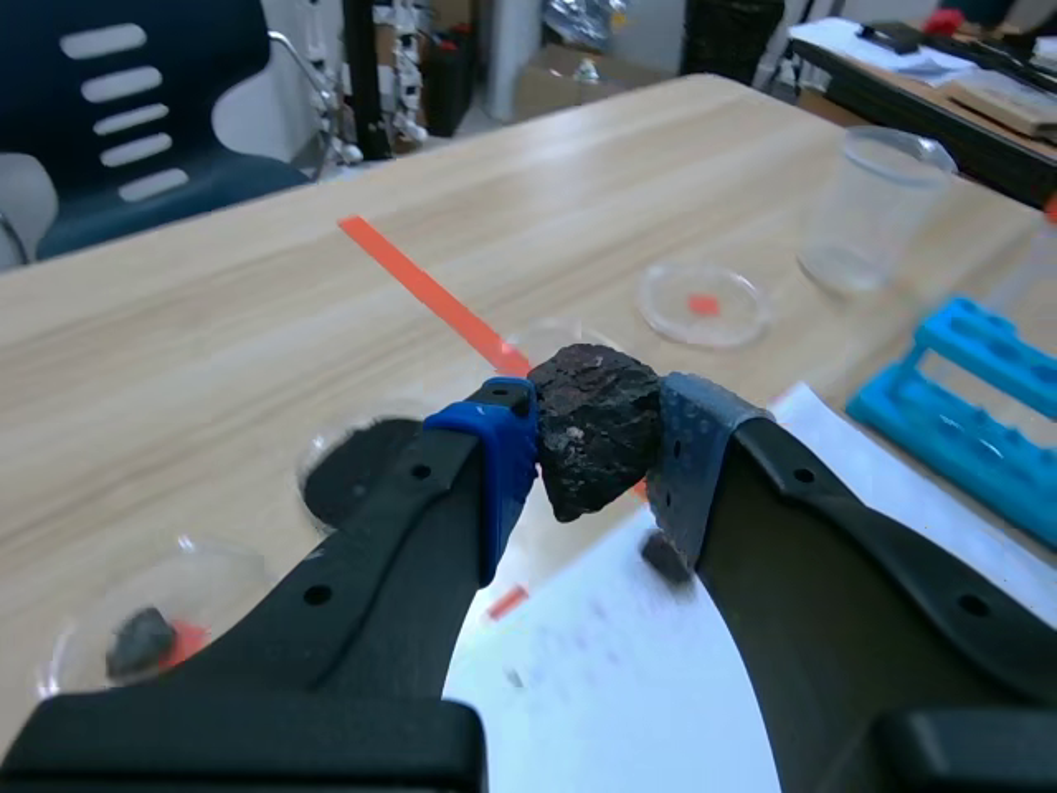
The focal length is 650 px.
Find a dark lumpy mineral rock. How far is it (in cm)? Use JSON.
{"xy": [600, 397], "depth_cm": 13.0}
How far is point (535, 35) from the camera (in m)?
2.28
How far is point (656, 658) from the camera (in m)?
0.28
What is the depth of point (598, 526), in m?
0.32
